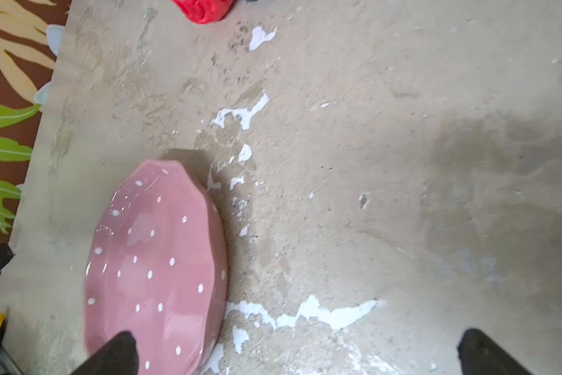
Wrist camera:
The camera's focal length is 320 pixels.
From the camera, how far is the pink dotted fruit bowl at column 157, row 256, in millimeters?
293 mm
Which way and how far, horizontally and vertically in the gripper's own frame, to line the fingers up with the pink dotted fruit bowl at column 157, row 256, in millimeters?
126 mm to the left and 110 mm down
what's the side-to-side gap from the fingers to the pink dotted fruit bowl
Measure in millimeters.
126 mm to the left
